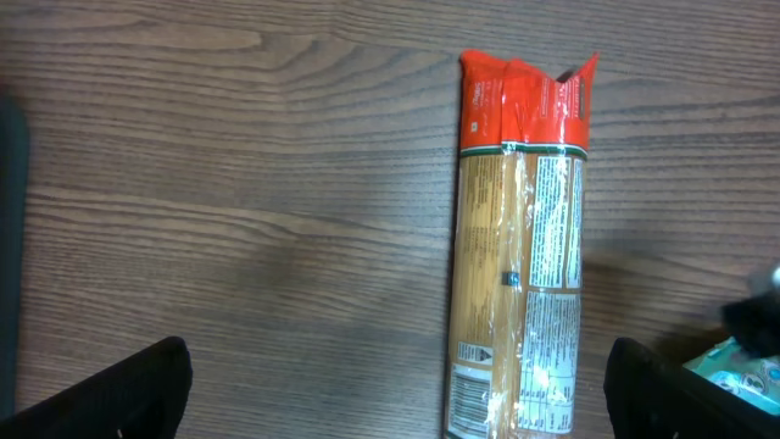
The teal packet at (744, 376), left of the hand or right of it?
Right!

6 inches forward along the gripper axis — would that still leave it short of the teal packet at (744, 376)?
no

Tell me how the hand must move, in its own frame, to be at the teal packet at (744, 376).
Right: 8.1 inches, down: 4.4 inches and forward: 3.8 inches

